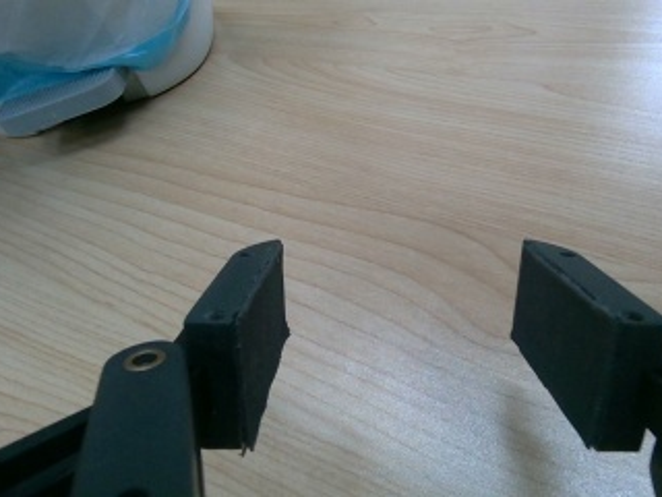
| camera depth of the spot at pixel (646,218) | 14.8 centimetres |
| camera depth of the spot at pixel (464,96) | 21.5 centimetres |
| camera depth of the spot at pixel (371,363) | 14.0 centimetres |
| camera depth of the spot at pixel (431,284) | 15.3 centimetres |
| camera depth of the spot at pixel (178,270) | 18.5 centimetres |
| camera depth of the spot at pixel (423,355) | 13.7 centimetres |
